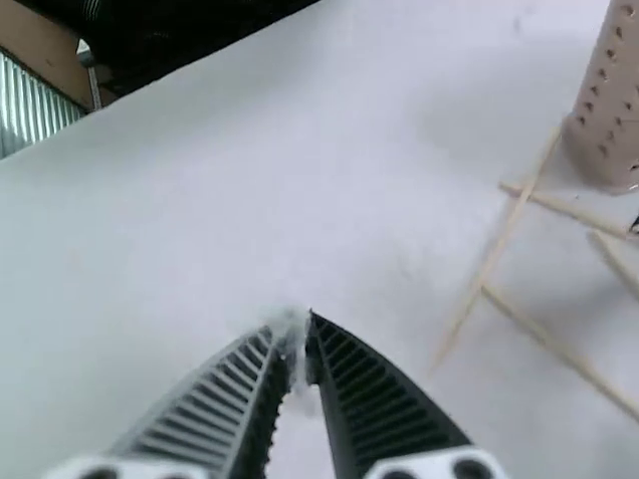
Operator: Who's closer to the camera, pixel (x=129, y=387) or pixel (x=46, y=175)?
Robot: pixel (x=129, y=387)
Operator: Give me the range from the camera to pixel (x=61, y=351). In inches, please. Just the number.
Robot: 15.3
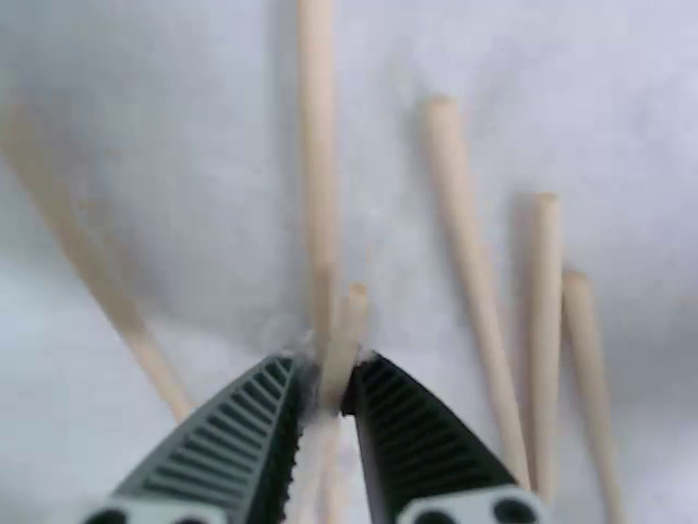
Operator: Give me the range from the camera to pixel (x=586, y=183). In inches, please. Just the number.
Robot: 3.7
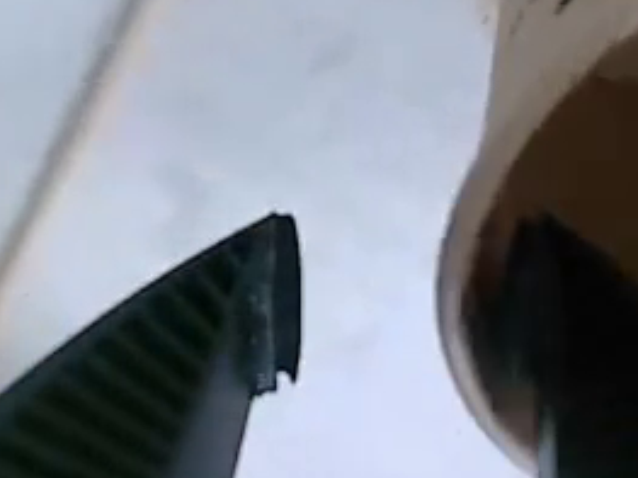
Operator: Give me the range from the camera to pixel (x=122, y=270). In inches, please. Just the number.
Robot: 8.6
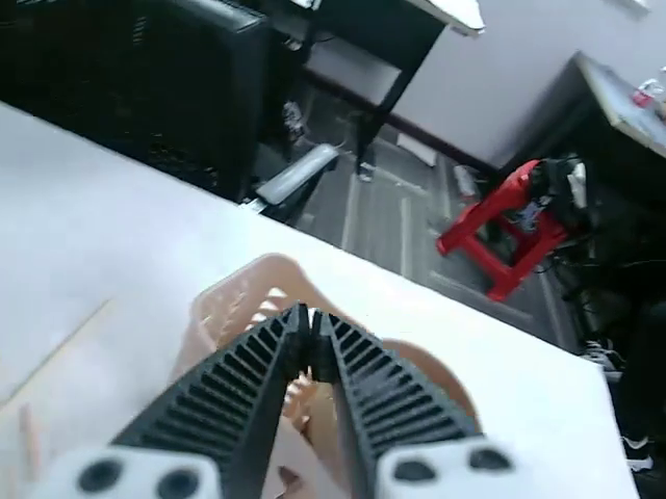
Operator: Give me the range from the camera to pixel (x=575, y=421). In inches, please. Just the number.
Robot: 20.6
